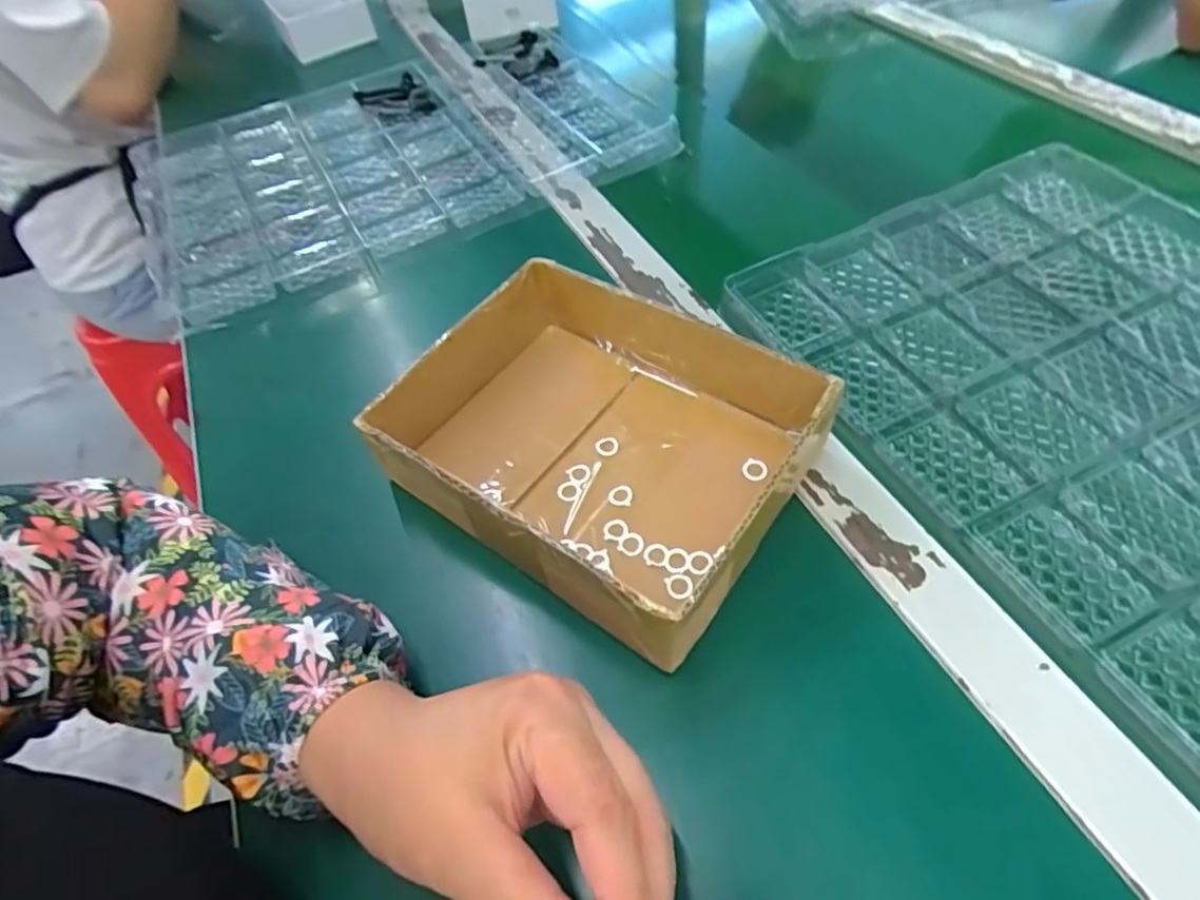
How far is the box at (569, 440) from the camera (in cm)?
35.3
